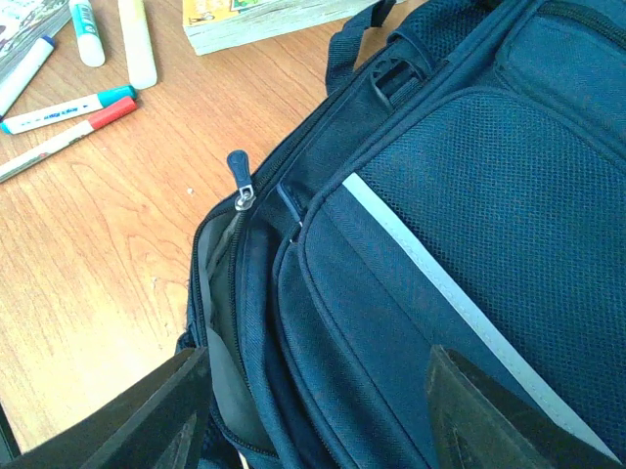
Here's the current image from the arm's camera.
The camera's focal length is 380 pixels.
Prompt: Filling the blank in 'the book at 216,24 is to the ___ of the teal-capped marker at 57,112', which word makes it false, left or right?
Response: left

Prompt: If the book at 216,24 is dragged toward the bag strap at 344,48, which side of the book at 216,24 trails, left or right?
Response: left

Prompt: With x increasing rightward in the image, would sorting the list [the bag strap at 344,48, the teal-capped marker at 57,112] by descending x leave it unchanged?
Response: yes

